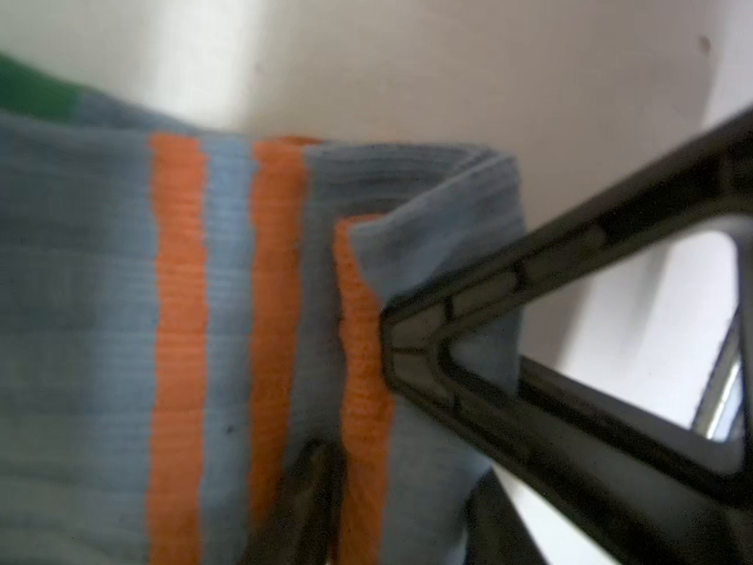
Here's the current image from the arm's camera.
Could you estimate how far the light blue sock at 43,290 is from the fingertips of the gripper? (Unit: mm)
Around 81 mm.
